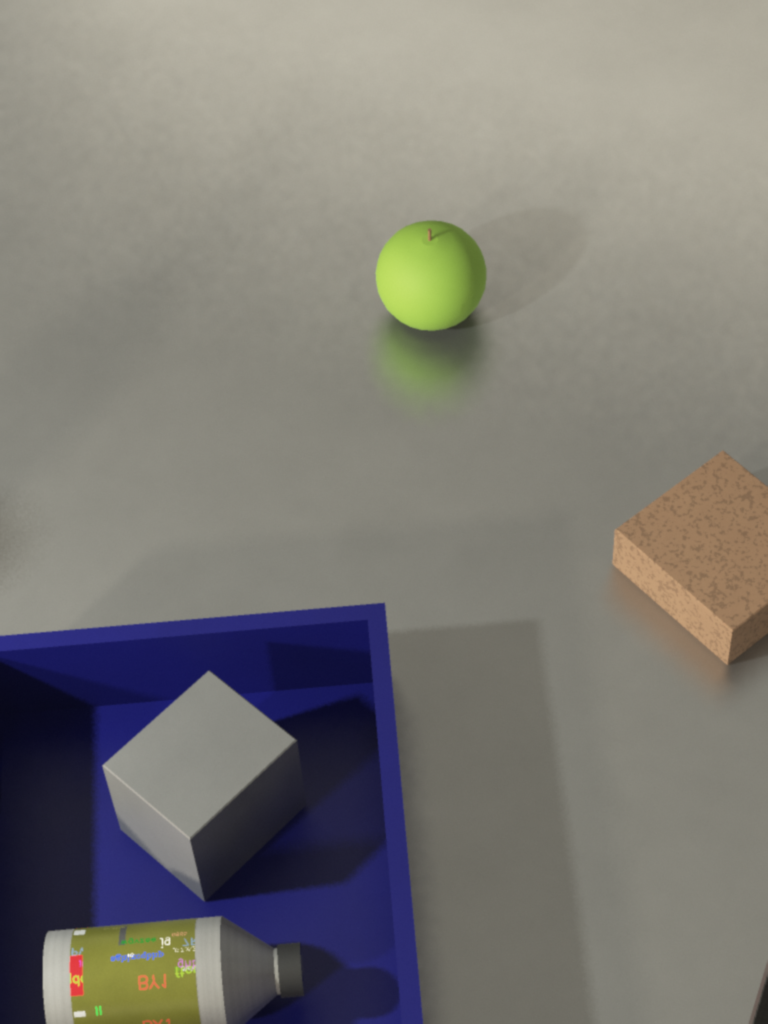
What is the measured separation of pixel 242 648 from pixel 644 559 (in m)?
0.266

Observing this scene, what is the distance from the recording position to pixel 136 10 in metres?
1.809

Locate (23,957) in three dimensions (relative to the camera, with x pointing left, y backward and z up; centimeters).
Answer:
(21.4, -129.9, -26.4)

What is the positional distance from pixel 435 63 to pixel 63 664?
647 mm

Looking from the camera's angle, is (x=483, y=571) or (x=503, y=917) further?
(x=483, y=571)

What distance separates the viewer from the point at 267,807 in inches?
51.57

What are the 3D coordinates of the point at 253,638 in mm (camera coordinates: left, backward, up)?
(81, -1353, -78)

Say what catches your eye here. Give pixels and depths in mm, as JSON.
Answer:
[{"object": "bottle", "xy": [165, 973], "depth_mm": 1218}]

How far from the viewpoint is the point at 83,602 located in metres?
1.455

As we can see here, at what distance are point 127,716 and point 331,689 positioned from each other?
13.1 cm

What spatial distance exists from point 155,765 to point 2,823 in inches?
5.19

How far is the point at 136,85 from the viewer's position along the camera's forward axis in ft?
5.756

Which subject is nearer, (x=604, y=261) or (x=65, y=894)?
(x=65, y=894)

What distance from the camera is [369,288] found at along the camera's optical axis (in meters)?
1.612

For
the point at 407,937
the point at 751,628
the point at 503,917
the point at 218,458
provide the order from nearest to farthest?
the point at 407,937 → the point at 503,917 → the point at 751,628 → the point at 218,458

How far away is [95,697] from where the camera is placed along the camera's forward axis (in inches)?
54.86

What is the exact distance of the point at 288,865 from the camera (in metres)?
1.328

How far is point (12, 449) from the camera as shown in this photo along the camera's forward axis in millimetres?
1536
